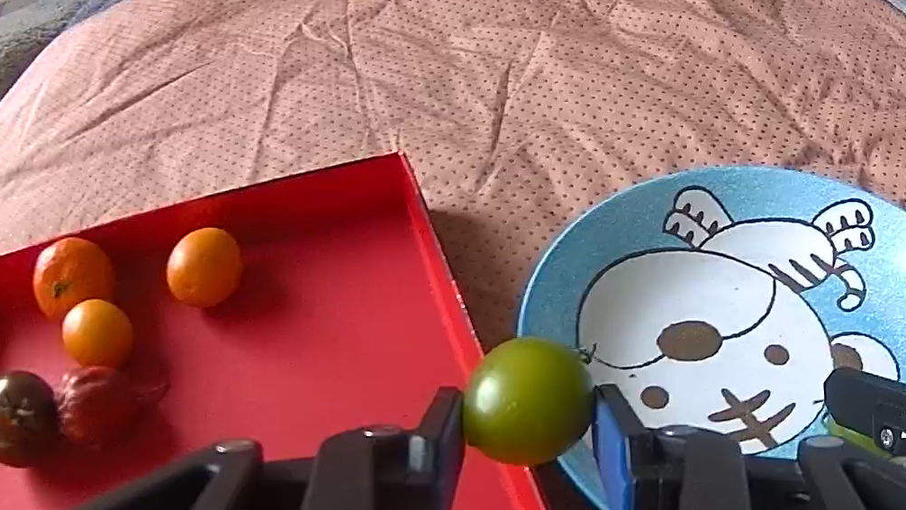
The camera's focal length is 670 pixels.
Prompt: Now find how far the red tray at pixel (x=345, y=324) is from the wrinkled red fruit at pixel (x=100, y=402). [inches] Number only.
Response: 4.2

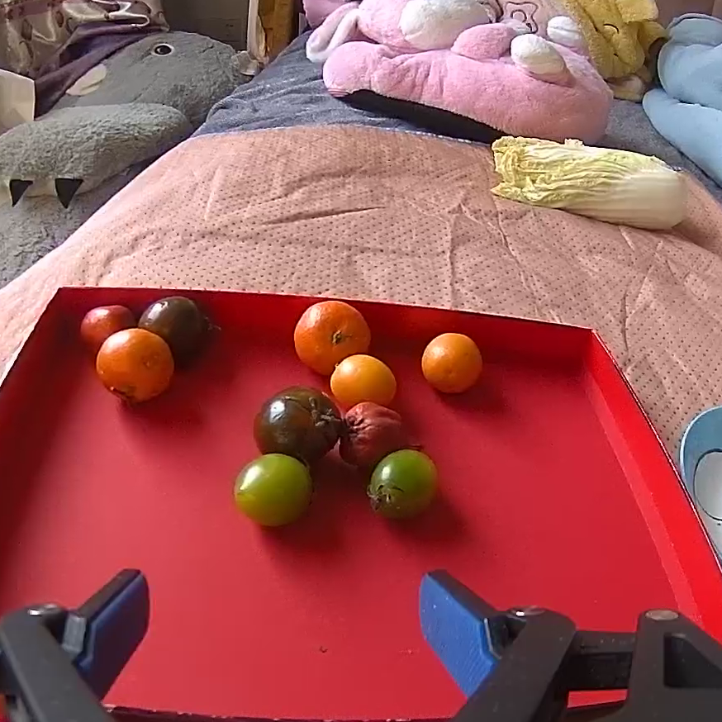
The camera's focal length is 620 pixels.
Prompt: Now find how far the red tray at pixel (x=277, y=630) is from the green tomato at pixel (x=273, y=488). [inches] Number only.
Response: 2.3

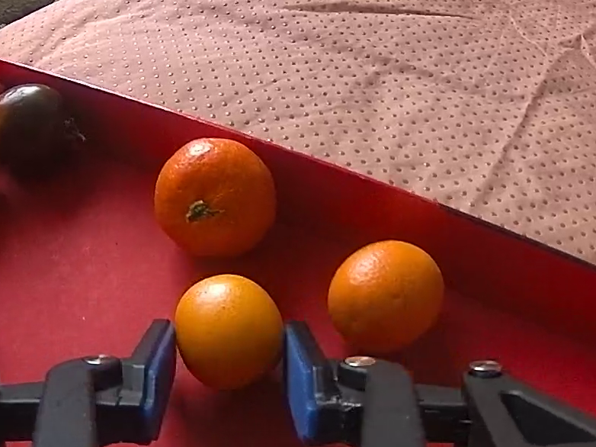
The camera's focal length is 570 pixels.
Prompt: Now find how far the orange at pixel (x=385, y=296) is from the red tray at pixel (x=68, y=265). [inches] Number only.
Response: 4.4

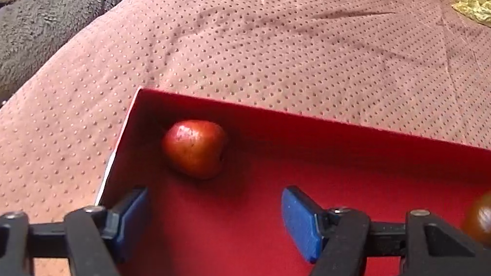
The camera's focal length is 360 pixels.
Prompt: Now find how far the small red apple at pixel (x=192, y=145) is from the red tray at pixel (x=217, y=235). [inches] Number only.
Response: 1.8

